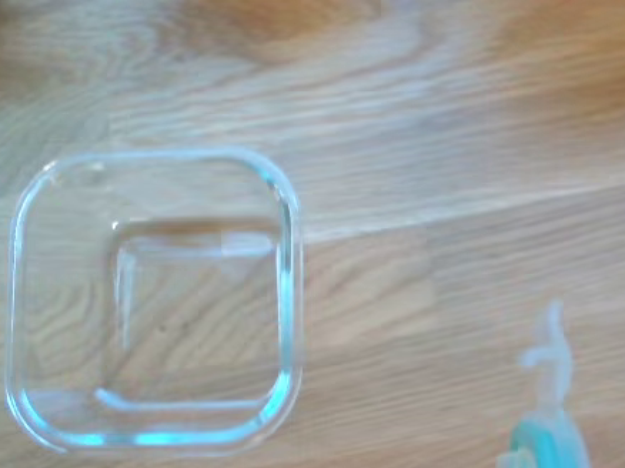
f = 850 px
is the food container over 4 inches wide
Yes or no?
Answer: yes
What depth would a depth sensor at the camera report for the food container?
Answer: 16.6 inches
